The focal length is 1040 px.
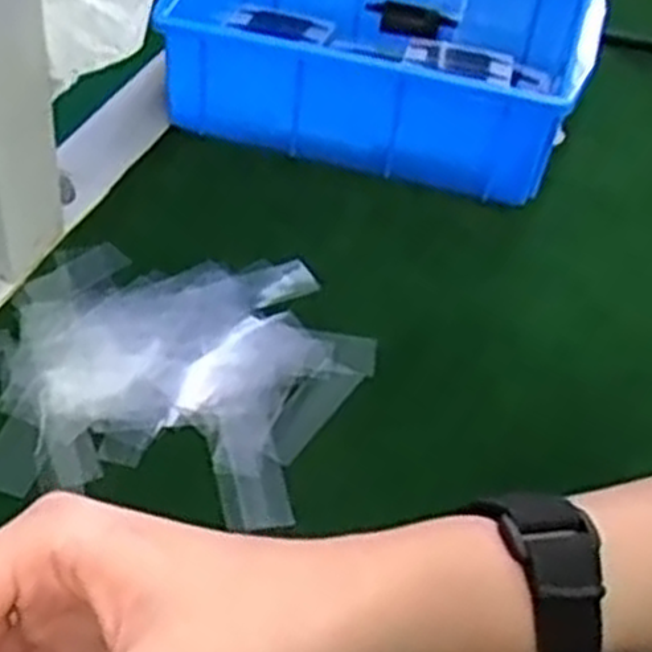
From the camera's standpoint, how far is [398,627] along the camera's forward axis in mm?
265

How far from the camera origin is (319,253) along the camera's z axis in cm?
47.9

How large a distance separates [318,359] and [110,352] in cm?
8.4

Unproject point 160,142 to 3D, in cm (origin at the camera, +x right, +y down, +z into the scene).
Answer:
(-8.2, -9.1, 51.2)

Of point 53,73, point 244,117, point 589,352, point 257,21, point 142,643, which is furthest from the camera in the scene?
point 257,21

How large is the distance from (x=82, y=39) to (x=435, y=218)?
19.4 centimetres

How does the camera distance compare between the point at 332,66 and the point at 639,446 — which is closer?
the point at 639,446

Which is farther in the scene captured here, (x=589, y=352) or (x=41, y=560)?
(x=589, y=352)

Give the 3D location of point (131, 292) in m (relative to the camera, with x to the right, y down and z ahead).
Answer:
(-0.083, -0.014, 0.441)

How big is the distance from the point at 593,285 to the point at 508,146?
7.4 centimetres

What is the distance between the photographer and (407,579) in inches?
10.55

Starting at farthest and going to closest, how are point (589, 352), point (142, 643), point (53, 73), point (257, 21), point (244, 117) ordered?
point (257, 21) → point (244, 117) → point (589, 352) → point (53, 73) → point (142, 643)

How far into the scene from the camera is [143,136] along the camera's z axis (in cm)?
51.5

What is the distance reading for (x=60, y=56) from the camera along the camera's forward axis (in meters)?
0.402

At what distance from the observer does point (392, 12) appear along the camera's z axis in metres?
0.602

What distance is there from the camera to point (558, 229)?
1.666ft

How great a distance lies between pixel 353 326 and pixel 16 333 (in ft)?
0.469

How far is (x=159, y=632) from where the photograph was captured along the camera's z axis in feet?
0.782

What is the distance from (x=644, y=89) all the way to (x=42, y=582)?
0.522m

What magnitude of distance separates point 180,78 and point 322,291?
0.451 ft

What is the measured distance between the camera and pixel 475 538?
287mm

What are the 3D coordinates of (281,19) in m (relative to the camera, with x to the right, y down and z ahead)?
(-0.026, -0.177, 0.601)

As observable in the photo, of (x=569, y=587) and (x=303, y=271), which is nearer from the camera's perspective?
(x=569, y=587)
